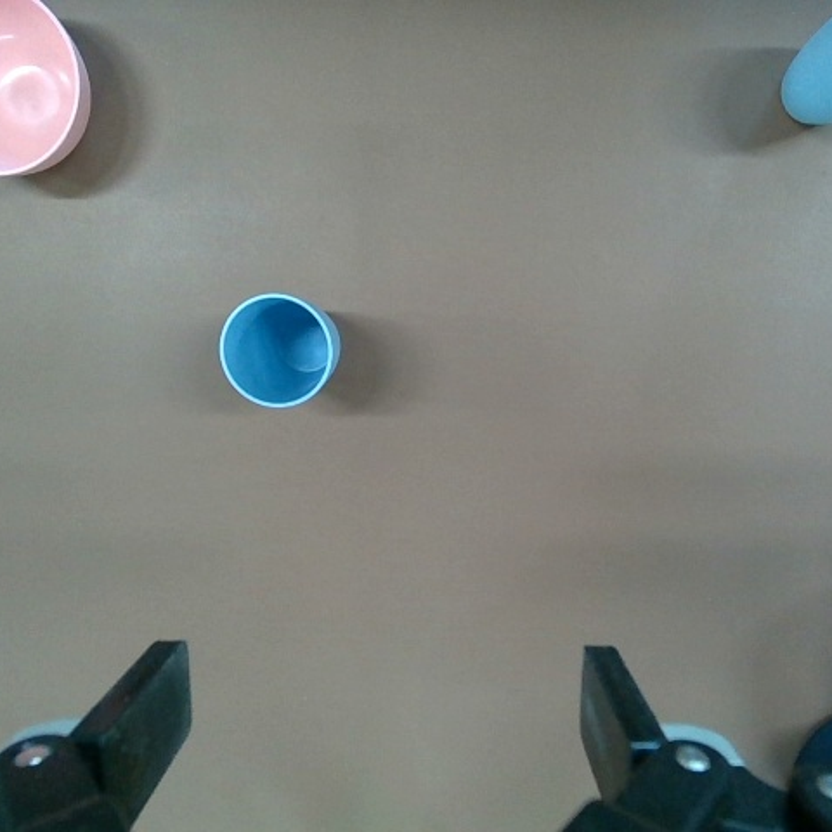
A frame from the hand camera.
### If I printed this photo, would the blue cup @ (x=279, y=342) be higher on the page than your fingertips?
yes

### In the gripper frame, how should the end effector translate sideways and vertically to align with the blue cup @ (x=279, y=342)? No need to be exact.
left 12 centimeters, up 8 centimeters

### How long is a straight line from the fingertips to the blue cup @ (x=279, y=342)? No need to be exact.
43 centimeters

